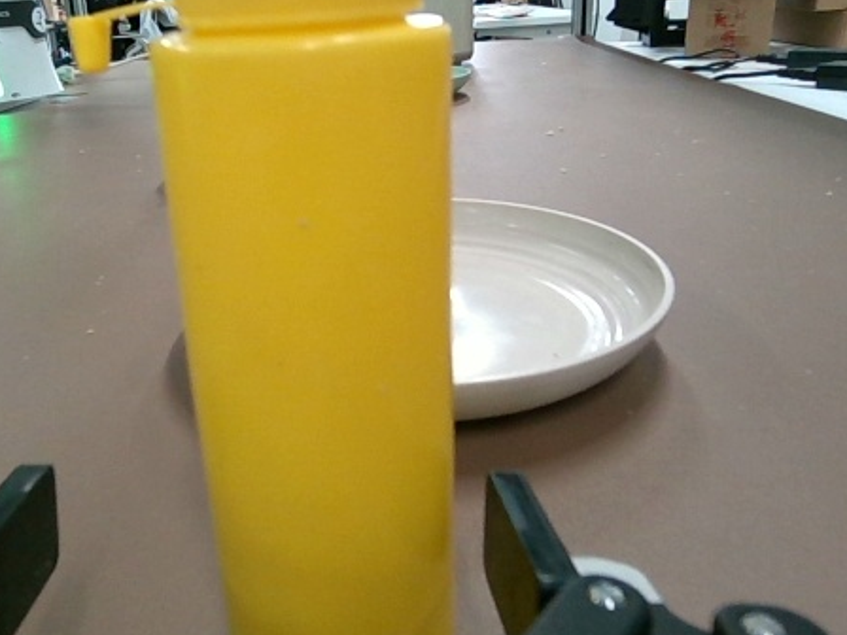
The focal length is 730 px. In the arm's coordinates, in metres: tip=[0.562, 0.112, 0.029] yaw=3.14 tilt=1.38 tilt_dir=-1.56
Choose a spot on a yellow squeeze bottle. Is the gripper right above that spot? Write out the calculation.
Yellow squeeze bottle: at (303, 89)
Spot straight below the gripper: (291, 610)
Error right in the image ≈ 0.013 m
Error up in the image ≈ -0.043 m (as if seen from straight overhead; perspective puts the point's pixel above the landing spot)
Image right, in the arm's axes = (cos(yaw), sin(yaw)) = (cos(3.14), sin(3.14)) = (-1.000, 0.002)
Image up, in the arm's axes = (-sin(yaw), cos(yaw)) = (-0.002, -1.000)
Move = error right * image right + error up * image up = 0.013 * (-1.000, 0.002) + (-0.043) * (-0.002, -1.000) = (-0.013, 0.043) m
Goal = tip + move = (0.562, 0.112) + (-0.013, 0.043) = (0.549, 0.155) m
Distance to move = sqrt((-0.013)^2 + 0.043^2) = 0.045 m
Lined up (within 0.02 m)? 0.045 >= 0.02, so no
